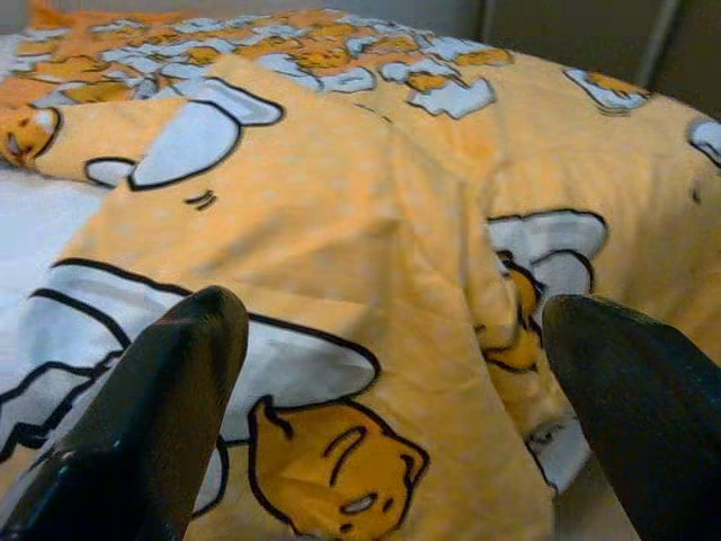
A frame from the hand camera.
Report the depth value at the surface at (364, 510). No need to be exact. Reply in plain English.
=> 36 centimetres, roughly.
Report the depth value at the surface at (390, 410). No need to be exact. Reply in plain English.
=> 35 centimetres, roughly.
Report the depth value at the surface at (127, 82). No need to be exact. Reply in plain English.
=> 70 centimetres, roughly.
